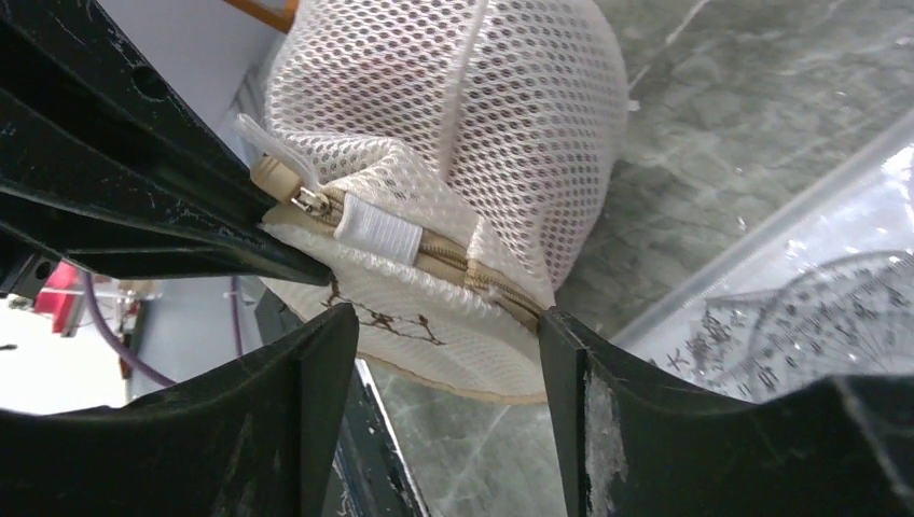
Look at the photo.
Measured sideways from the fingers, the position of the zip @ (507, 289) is 2 cm right.
